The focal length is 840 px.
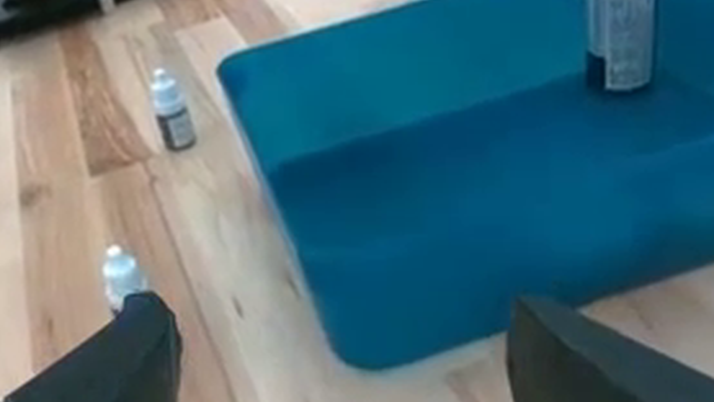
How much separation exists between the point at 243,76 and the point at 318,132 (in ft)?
0.18

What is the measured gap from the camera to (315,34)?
43.4 cm

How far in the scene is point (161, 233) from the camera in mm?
428

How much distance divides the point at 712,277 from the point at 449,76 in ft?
0.59

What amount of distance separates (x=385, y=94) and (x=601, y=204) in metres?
0.18

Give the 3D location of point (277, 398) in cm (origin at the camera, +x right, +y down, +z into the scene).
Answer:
(-3.2, 7.7, 32.6)

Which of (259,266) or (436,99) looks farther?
(436,99)

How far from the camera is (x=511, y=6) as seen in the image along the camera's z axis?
1.515 feet

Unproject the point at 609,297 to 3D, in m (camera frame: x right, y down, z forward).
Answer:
(0.099, 0.038, 0.346)

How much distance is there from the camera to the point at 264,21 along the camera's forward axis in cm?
64.0

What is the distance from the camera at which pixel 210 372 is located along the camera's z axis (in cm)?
34.2

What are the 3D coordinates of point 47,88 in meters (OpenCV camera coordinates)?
(-0.230, -0.083, 0.599)

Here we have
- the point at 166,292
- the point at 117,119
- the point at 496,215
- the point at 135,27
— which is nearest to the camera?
the point at 496,215

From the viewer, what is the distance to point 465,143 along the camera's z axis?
0.46 m

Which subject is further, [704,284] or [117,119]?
[117,119]

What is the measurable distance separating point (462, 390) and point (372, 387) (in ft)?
0.11

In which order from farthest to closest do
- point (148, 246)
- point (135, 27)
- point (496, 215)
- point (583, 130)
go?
point (135, 27) > point (583, 130) > point (148, 246) > point (496, 215)

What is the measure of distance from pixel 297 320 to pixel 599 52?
0.747 feet

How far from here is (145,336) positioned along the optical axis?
0.09m

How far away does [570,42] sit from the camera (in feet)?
1.59

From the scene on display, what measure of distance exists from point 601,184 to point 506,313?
0.203 ft

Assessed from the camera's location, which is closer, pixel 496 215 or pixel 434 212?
pixel 496 215

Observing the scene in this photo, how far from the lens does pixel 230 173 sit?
463 millimetres
